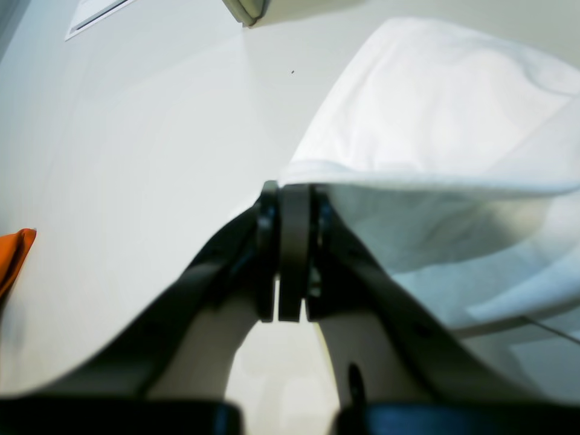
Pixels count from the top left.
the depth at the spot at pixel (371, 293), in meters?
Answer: 0.072 meters
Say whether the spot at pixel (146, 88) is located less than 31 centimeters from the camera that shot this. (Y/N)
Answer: N
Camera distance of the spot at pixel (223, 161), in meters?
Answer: 0.300 meters
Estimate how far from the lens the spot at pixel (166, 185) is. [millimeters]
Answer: 327 millimeters
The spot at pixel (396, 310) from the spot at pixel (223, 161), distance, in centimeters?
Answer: 25.6 centimeters
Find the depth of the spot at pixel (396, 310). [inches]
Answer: 2.7 inches
